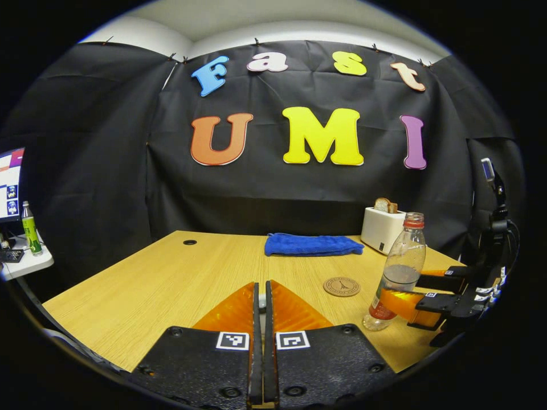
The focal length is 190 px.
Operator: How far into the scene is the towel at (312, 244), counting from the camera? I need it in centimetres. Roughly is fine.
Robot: 59
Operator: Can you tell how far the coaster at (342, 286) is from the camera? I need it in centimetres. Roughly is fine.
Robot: 36
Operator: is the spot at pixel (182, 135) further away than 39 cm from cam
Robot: Yes
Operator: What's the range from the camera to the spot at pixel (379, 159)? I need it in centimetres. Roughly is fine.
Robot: 65
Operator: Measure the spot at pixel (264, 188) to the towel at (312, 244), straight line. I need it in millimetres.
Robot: 308
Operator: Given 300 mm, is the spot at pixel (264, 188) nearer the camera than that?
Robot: No
